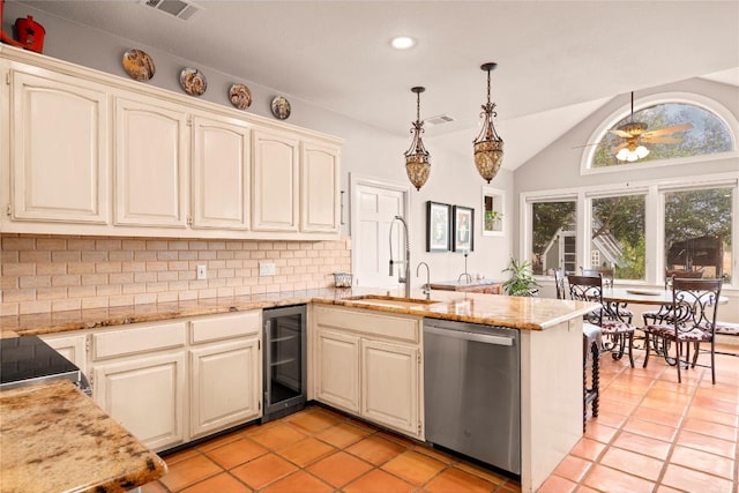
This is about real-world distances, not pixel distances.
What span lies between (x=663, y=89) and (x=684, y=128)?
1467 mm

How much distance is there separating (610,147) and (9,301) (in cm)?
703

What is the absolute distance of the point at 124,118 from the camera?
2.53 meters

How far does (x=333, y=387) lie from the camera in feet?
10.3

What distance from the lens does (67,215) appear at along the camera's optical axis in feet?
7.61

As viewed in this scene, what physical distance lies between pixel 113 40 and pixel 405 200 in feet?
10.5

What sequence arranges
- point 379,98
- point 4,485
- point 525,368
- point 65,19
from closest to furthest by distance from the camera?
1. point 4,485
2. point 525,368
3. point 65,19
4. point 379,98

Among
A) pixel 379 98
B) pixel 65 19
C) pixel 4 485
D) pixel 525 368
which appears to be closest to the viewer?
pixel 4 485

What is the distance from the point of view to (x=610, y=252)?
21.3 feet

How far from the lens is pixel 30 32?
7.81ft

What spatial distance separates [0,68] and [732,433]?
4.73 metres

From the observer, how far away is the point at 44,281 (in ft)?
8.21

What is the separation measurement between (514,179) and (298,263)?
480cm

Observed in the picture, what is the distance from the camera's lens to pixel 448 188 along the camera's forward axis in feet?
19.1

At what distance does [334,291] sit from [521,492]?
2.09 m

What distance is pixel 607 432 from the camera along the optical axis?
2873 millimetres

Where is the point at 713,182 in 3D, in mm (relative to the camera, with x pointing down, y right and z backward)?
(-810, 4384, -5535)

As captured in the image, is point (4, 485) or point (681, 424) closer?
point (4, 485)

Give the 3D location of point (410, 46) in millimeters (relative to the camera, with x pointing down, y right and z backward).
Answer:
(-1329, 273, -2885)

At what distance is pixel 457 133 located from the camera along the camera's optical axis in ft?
17.9

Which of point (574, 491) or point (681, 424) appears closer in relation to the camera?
point (574, 491)

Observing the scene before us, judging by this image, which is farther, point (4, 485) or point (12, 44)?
point (12, 44)

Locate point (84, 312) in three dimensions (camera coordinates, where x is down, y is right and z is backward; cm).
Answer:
(38, -166, -253)
